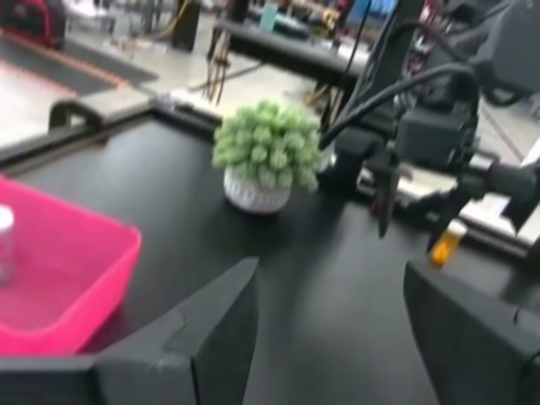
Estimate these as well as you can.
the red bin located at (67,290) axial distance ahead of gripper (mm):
221
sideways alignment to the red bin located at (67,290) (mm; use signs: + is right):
-230
